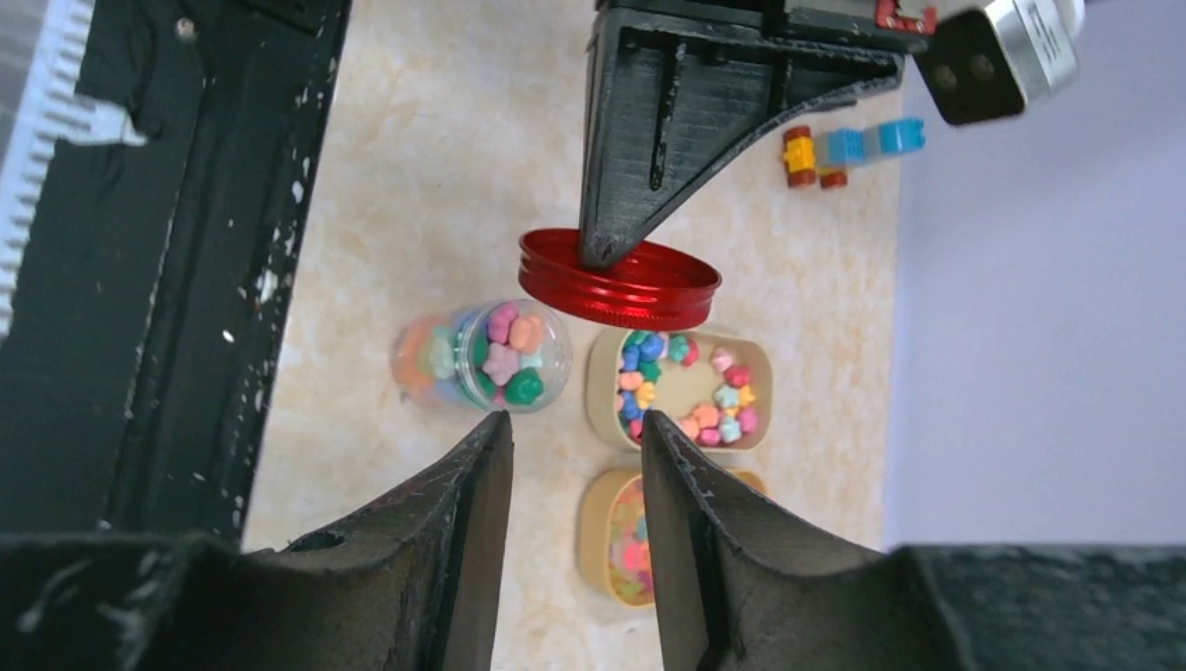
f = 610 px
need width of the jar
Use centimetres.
5.7 centimeters
